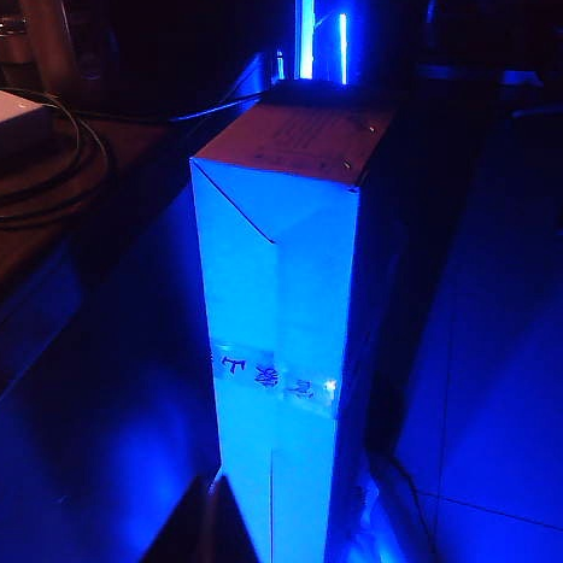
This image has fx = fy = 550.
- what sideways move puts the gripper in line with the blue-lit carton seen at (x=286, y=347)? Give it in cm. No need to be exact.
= right by 2
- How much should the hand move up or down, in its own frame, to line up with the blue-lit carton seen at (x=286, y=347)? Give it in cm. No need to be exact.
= down by 19
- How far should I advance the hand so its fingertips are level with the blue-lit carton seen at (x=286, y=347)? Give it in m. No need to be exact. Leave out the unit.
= 0.26
